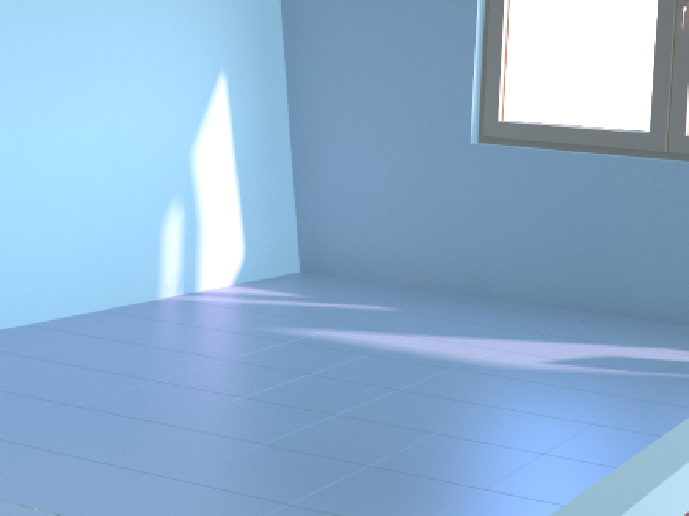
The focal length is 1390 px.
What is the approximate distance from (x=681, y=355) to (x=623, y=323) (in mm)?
604

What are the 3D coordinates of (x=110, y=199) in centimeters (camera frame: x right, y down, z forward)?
(-95, -24, 588)

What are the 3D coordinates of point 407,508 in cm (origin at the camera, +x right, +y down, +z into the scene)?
(16, 63, 356)

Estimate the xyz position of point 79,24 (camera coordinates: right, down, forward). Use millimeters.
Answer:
(-1060, -944, 5713)

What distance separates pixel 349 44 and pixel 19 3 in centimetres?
179

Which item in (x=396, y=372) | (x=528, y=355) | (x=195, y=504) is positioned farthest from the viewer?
(x=528, y=355)

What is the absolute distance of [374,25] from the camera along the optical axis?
663cm

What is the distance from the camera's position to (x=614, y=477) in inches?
48.0

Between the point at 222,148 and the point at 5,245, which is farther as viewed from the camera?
the point at 222,148

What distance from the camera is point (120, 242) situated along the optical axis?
5955 mm

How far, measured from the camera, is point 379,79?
6.65 meters

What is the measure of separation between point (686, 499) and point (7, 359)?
4.03 metres

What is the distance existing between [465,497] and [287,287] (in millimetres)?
3020

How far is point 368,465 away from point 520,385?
1094mm

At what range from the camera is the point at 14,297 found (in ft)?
18.1

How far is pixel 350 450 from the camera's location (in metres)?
4.04

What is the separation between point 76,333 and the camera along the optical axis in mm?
5475

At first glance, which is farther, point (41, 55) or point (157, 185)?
point (157, 185)

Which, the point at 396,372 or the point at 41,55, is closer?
the point at 396,372

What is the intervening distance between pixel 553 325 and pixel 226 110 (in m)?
1.84

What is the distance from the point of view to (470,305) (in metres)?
6.29

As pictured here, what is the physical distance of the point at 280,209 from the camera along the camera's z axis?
6.88 m

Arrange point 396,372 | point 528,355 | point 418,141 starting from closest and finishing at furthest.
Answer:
point 396,372, point 528,355, point 418,141
